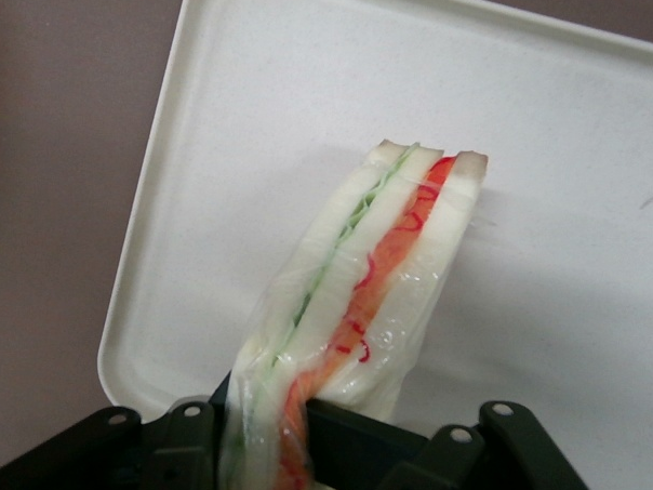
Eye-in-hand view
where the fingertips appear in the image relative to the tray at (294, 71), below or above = below
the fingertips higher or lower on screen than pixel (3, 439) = higher
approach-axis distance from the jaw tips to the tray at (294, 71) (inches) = 3.0
